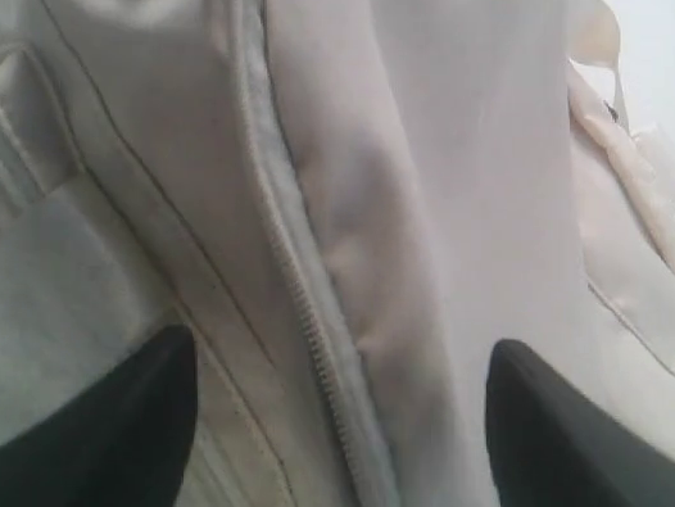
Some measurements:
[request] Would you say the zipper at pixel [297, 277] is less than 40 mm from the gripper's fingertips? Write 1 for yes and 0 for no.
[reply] 1
